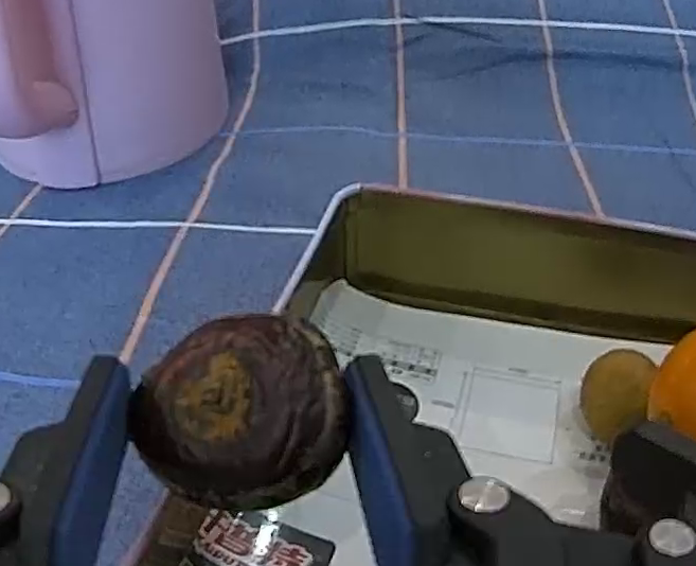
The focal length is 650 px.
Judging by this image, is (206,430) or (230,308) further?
(230,308)

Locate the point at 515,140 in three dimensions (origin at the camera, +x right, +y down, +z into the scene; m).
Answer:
(0.088, -0.071, 0.321)

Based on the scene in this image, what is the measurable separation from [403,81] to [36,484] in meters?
0.321

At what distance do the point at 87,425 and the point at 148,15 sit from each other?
23.0cm

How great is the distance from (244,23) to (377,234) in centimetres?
23.0

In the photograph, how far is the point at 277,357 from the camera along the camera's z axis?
11.0 cm

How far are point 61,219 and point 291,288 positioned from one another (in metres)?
0.157

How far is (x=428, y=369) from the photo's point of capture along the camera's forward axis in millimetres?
207

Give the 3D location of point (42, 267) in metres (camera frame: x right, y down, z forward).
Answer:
(-0.124, -0.005, 0.244)

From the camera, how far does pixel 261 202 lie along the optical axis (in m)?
0.280

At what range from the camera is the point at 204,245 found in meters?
0.256

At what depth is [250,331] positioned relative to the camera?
11.4 cm

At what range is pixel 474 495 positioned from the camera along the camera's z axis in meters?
0.084

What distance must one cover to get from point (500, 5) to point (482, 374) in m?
0.249

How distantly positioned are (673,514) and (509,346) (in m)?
0.112

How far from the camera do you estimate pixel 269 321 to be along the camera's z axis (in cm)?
11.6

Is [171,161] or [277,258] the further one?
[171,161]

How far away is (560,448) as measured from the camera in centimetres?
18.3

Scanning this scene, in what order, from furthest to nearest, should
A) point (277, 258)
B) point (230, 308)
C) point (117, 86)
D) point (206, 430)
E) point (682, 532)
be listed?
point (117, 86)
point (277, 258)
point (230, 308)
point (206, 430)
point (682, 532)

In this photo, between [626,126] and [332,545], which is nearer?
[332,545]

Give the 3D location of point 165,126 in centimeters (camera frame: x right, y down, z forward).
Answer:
(-8.8, -7.6, 30.0)

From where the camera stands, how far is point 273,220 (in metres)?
0.268

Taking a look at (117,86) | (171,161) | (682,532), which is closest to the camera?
(682,532)
